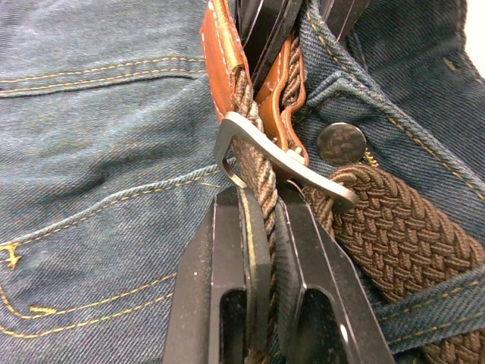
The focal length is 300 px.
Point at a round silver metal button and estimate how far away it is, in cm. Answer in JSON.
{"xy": [341, 142], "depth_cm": 9.1}
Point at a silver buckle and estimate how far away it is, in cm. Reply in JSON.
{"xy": [235, 125], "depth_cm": 7.6}
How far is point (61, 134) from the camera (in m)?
0.126
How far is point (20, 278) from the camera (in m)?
0.106
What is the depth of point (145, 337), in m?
0.094
